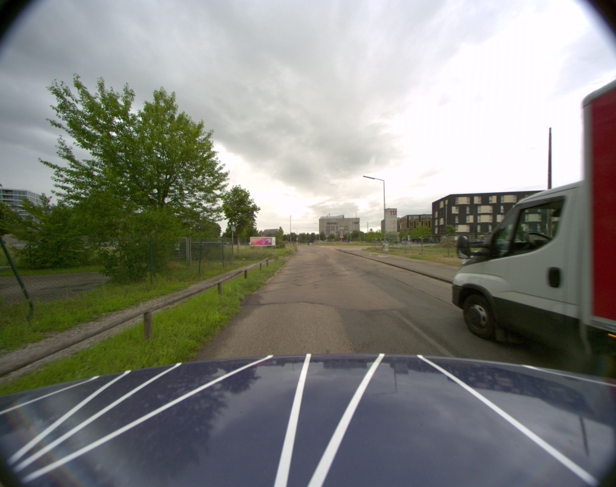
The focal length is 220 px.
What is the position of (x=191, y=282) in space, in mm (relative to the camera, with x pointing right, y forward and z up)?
(-4710, 8677, -1482)

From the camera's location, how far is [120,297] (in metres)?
6.89

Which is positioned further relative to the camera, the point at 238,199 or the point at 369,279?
the point at 238,199

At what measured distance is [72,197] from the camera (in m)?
10.8

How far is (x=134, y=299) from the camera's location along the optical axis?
6189 millimetres

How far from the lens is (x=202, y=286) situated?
8.74 metres

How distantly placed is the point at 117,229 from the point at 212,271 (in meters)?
4.32

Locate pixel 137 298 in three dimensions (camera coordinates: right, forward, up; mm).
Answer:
(-5037, 6343, -1547)

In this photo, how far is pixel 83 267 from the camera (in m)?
14.0

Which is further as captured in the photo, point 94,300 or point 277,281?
point 277,281

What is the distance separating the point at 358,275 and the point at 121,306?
890 centimetres

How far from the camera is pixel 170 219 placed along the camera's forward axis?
9.14 meters

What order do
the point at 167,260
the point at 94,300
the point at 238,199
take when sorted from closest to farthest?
1. the point at 94,300
2. the point at 167,260
3. the point at 238,199

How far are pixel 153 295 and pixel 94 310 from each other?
1.53 m

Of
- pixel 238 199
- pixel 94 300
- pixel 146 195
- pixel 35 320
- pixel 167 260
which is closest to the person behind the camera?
pixel 35 320

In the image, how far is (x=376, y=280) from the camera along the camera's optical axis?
914 cm

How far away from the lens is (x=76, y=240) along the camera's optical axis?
14033 mm

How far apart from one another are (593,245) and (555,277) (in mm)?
428

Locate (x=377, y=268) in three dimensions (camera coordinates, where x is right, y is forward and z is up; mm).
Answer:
(4138, 13120, -1357)

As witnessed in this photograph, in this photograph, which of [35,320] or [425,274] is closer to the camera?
[35,320]

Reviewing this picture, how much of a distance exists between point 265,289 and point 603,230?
7.59 m

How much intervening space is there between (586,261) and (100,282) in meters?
14.7

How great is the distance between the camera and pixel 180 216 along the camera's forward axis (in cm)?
1360
